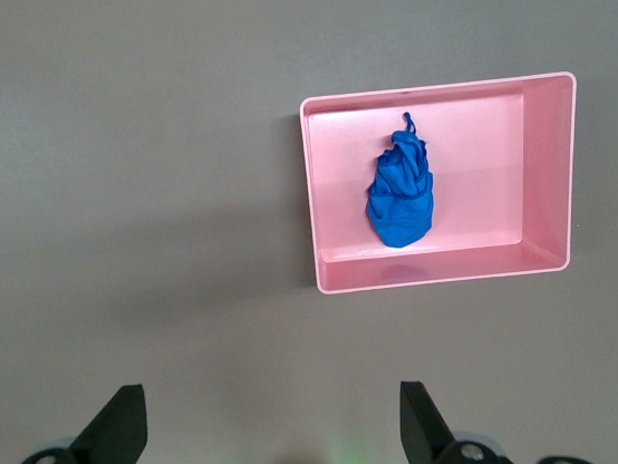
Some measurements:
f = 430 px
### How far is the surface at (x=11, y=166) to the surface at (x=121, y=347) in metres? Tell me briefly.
As the crow flies, the surface at (x=11, y=166) to the surface at (x=121, y=347) is 0.308 metres.

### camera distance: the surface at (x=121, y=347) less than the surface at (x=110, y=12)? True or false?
False

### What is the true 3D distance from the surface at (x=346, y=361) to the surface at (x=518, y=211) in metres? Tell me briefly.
Measured point to point, the surface at (x=346, y=361) and the surface at (x=518, y=211) are 0.341 metres apart.

